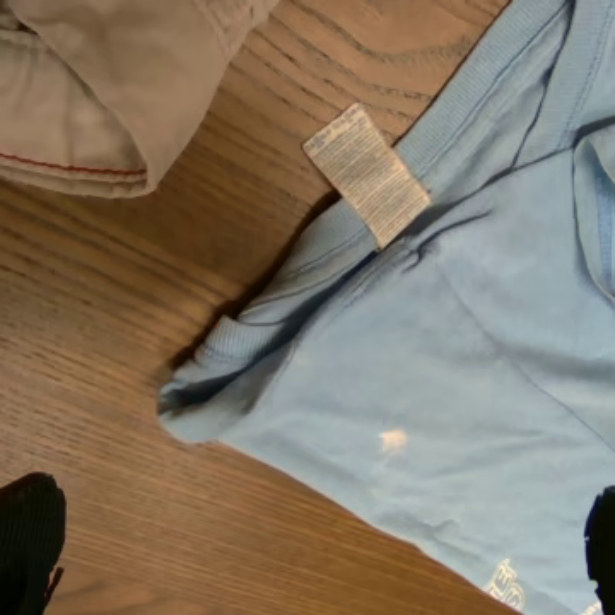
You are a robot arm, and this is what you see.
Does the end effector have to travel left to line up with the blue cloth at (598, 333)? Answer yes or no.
no
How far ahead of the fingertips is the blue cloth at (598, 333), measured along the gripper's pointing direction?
approx. 0.152 meters
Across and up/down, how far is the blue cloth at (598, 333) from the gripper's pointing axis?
0.124 meters to the right; 0.049 meters down
